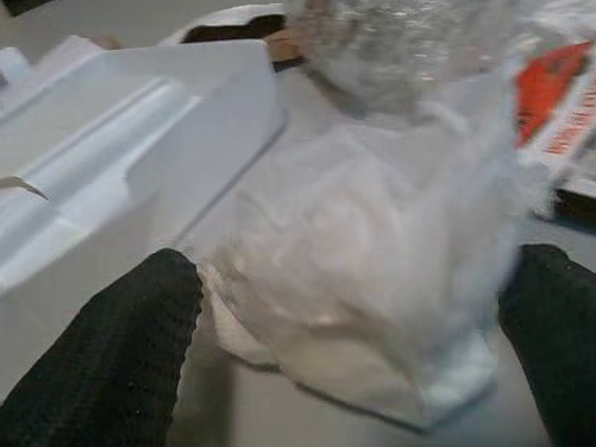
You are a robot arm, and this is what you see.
<question>I need the actual distance from the crumpled white wad at pixel (369, 270) to the point at (496, 352), not the on-screen one.</question>
<answer>4 centimetres</answer>
<question>Distance of the crumpled white wad at pixel (369, 270) from the lens?</question>
<answer>7 centimetres</answer>
<question>How far into the scene is the point at (496, 352), counting from the camera?</question>
<answer>9 centimetres</answer>
